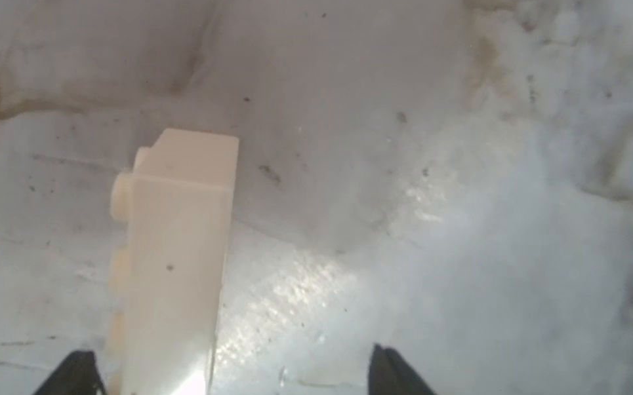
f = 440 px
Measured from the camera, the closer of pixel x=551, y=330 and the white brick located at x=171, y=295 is the white brick located at x=171, y=295.
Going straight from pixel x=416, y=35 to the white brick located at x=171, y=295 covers 3.1 in.
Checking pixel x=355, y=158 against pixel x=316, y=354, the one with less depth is pixel x=355, y=158.
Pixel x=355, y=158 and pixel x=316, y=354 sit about 2.2 in from each other.
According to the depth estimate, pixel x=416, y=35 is 4.2 in from the camera.
